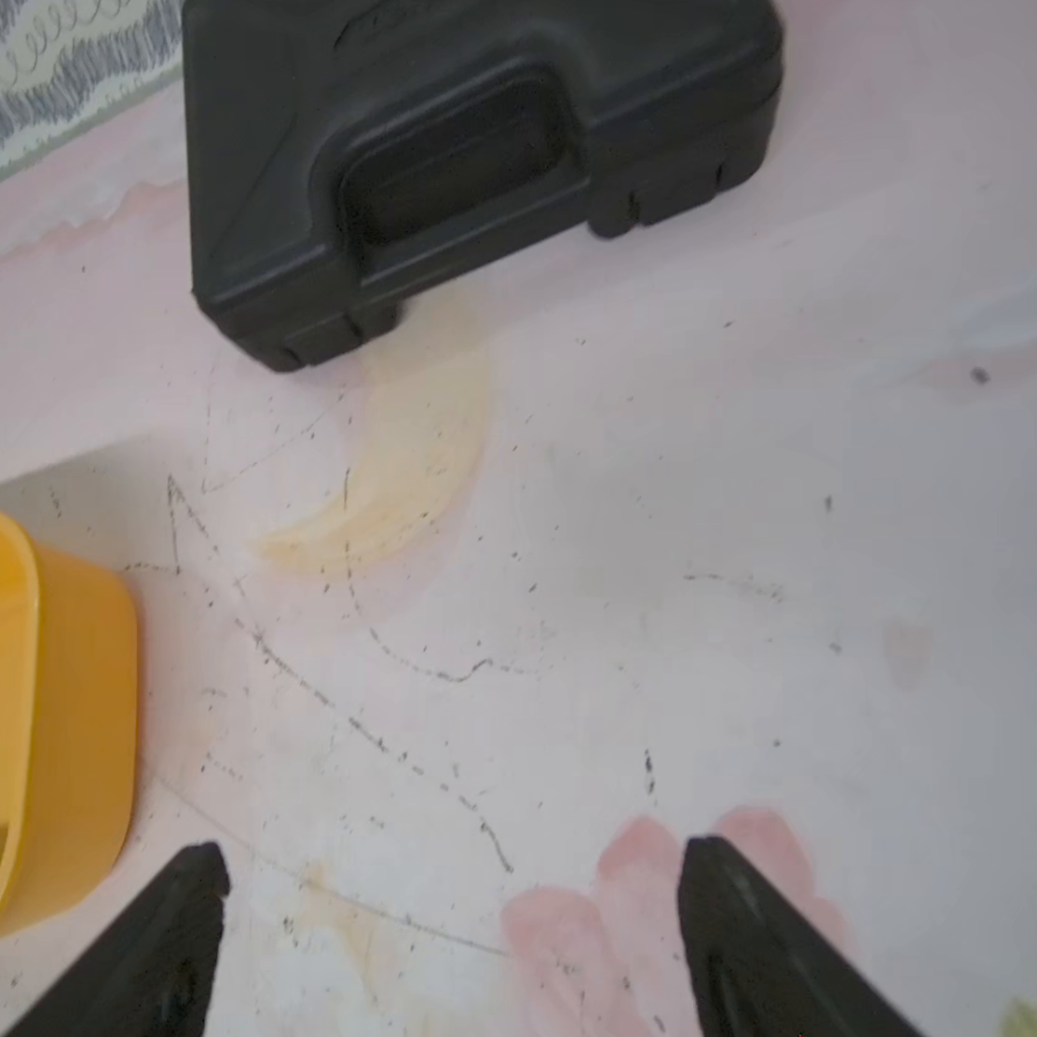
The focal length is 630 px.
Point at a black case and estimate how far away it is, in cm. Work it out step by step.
Pixel: (420, 116)
Edge pixels: (189, 170), (754, 170)
Span in pixels = 754 − 189 = 565 px
True span ≈ 23.6 cm
Distance = focal length × true span / span in pixels = 630 × 23.6 / 565 = 26.3 cm
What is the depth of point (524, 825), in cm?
22.1
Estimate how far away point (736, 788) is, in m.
0.202
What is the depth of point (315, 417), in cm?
29.8
